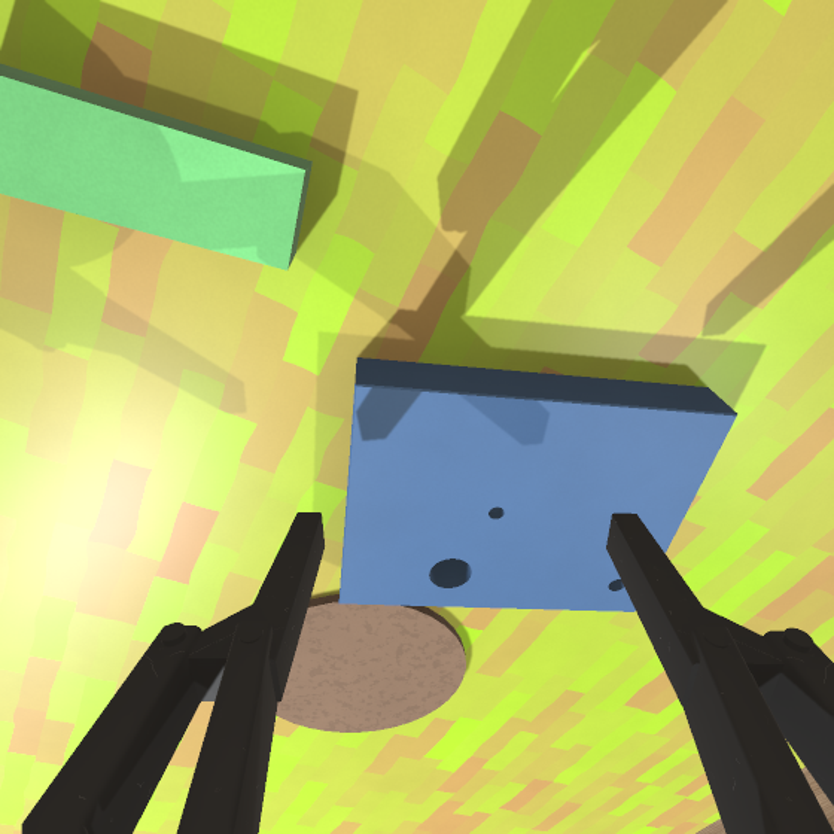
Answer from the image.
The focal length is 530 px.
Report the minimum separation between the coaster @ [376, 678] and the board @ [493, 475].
0.6 in

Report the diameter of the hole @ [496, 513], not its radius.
0.2 in

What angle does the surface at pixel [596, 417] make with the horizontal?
0 deg

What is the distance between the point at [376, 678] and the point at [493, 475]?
5.3 in

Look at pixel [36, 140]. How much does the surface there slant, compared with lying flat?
0 deg

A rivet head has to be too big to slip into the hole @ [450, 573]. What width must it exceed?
0.6 in

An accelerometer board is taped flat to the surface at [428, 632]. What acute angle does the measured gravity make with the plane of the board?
90 deg

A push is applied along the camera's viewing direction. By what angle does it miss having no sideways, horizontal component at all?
32 deg

